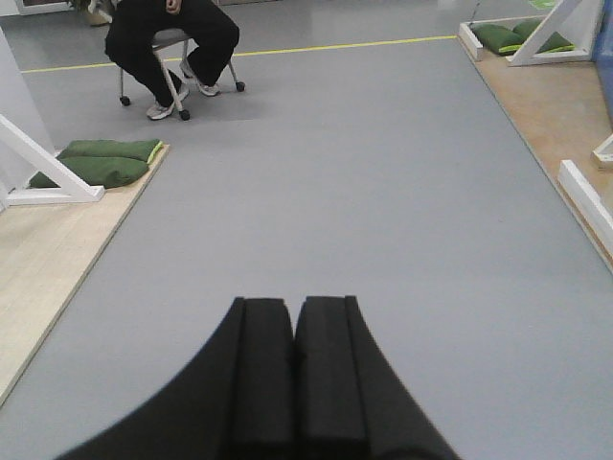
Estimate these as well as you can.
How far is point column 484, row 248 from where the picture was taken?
144.2 cm.
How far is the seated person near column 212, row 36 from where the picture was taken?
240.7 cm.
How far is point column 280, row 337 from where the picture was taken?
11.6 cm.
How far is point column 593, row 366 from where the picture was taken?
107.8 cm.
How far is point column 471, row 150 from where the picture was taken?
193.1 cm.
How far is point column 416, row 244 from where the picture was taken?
149.0 cm.
